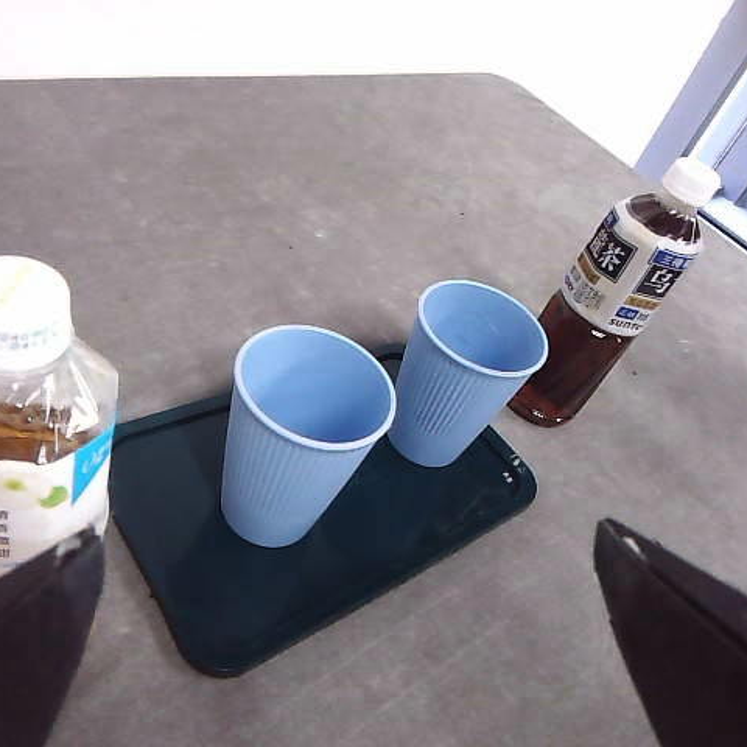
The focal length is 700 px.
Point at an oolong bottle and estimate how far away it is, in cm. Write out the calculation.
Location: (613, 296)
Edge pixels: (519, 416), (703, 165)
Apparent size = sqrt((703 - 519)^2 + (416 - 165)^2) = 311 px
Physical size: about 21.5 cm
Distance = focal length * physical size / apparent size = 700 * 21.5 / 311 = 48.4 cm
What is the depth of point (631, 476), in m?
0.542
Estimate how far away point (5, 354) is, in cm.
19.3
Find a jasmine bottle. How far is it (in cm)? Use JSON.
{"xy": [5, 428], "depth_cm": 20.7}
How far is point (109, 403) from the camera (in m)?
0.230
